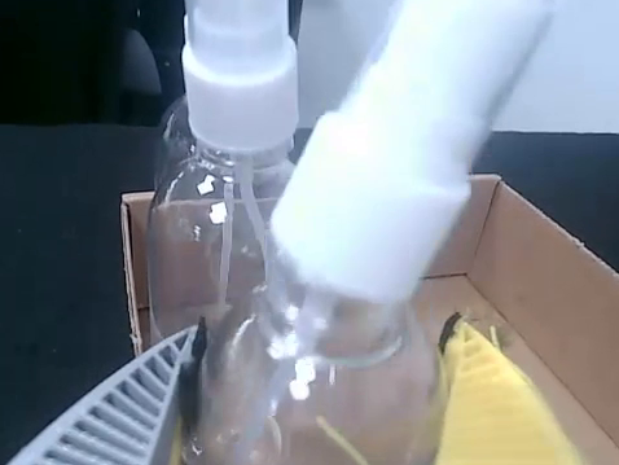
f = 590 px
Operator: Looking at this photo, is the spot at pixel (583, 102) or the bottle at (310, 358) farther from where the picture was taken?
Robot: the spot at pixel (583, 102)
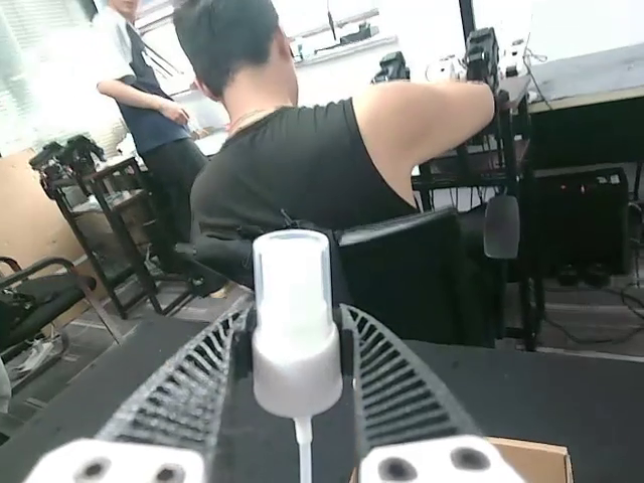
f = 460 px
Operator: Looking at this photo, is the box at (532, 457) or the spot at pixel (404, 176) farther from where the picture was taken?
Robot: the spot at pixel (404, 176)
